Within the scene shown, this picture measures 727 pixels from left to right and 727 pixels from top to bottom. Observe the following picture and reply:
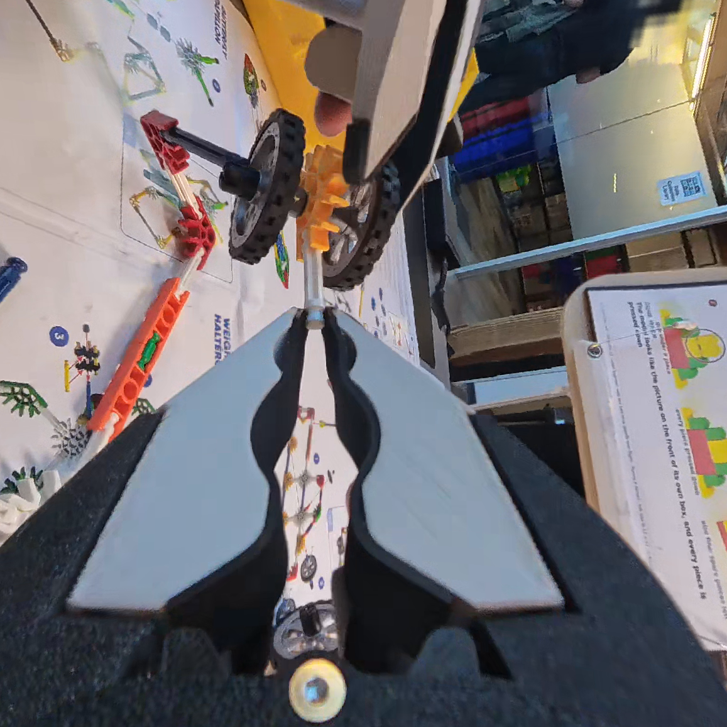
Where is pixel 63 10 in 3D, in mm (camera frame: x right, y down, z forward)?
(-114, -133, 181)

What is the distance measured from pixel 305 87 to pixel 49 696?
338mm

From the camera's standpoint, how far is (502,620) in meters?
0.06

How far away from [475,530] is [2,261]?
0.16 metres

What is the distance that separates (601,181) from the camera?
4.21 meters

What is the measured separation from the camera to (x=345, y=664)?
0.718 feet

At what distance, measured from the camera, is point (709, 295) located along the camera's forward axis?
0.46 meters

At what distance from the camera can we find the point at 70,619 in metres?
0.06

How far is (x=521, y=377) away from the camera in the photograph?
3.96m

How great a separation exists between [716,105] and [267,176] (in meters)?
5.16

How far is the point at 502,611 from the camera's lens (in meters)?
0.07

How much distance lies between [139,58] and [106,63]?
23 millimetres

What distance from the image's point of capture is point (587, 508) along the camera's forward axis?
7.9cm

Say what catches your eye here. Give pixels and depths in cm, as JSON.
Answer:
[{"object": "thin pale rod", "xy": [310, 282], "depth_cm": 14.1}]

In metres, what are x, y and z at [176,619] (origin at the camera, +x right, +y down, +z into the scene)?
(-0.023, 0.032, 0.061)
